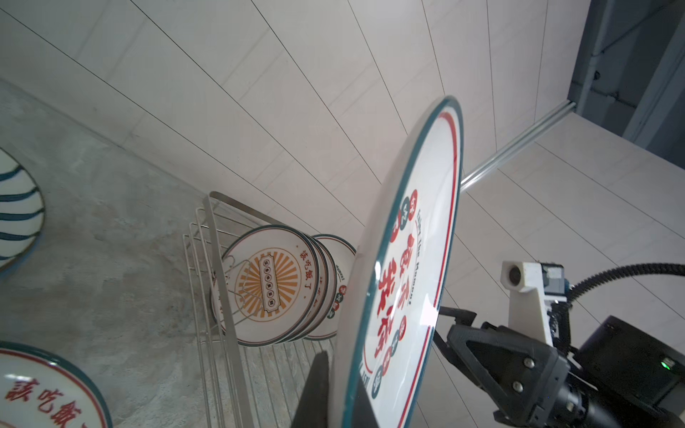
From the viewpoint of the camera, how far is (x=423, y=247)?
0.191 metres

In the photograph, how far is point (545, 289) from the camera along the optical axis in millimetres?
246

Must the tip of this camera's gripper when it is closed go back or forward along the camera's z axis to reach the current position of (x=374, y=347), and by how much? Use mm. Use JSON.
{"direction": "forward", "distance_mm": 37}

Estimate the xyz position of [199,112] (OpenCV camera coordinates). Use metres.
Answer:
(-0.255, -0.209, 0.462)

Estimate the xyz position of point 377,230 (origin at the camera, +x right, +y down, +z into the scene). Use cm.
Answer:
(1.3, 0.1, 6.8)

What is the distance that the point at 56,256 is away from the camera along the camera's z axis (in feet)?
0.867

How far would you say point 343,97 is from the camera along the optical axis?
53.4 cm

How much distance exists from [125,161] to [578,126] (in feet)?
3.911

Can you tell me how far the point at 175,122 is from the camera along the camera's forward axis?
459mm

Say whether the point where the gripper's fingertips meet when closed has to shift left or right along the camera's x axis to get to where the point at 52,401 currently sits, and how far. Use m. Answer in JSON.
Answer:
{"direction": "left", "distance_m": 0.228}

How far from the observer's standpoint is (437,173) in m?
0.158

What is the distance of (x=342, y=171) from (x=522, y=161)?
626 mm

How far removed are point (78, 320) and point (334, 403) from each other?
326 mm

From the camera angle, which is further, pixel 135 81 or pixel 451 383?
pixel 451 383

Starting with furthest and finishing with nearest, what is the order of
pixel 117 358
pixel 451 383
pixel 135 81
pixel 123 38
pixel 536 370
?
pixel 451 383, pixel 135 81, pixel 123 38, pixel 117 358, pixel 536 370

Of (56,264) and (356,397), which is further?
(56,264)

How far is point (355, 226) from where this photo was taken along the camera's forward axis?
87.5 centimetres

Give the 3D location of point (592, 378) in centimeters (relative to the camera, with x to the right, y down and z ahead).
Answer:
(25.8, 13.7, 23.4)

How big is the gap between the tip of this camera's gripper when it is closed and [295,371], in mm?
421

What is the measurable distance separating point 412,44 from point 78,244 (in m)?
0.649

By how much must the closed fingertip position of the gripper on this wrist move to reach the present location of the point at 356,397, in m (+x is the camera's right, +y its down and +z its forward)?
(0.008, -0.007, -0.027)

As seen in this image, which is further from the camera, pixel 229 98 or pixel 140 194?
pixel 229 98

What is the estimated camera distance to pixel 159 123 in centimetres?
45.1

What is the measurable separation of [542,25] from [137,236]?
0.945m

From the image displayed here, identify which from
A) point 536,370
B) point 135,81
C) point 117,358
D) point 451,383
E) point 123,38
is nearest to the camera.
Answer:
point 536,370

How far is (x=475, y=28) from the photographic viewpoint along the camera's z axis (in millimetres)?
524

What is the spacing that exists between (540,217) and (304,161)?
72.4 centimetres
